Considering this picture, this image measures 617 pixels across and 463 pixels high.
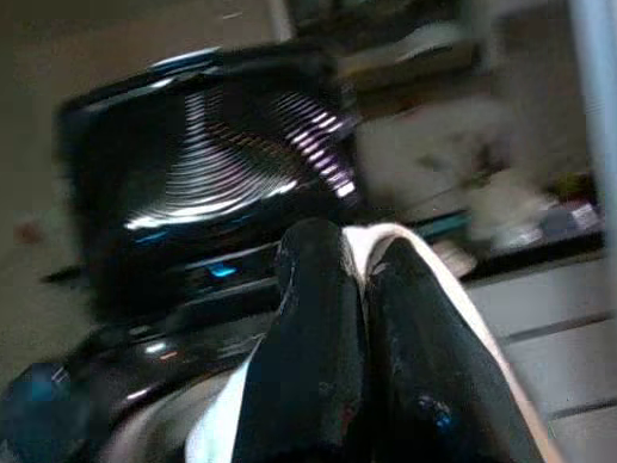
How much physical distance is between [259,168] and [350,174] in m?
0.15

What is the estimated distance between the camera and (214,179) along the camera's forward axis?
0.78 metres

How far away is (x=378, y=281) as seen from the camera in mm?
77

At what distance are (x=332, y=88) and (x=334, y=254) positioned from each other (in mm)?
737

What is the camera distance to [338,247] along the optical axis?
8.4cm

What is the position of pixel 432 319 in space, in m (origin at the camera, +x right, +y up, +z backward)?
(0.017, -0.012, -0.065)

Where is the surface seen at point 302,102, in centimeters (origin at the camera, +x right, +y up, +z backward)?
(-0.9, 20.9, -77.6)

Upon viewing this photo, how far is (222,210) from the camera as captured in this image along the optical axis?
0.78 metres

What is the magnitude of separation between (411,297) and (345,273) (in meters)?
0.01

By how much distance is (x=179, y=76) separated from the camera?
77.6 centimetres

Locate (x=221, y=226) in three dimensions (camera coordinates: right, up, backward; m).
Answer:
(-0.139, 0.009, -0.778)

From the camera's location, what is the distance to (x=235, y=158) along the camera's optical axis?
2.540ft

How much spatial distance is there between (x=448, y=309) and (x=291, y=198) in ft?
2.33

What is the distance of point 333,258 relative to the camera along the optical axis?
80 mm

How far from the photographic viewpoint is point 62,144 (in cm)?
80.3

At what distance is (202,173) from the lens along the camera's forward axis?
776mm
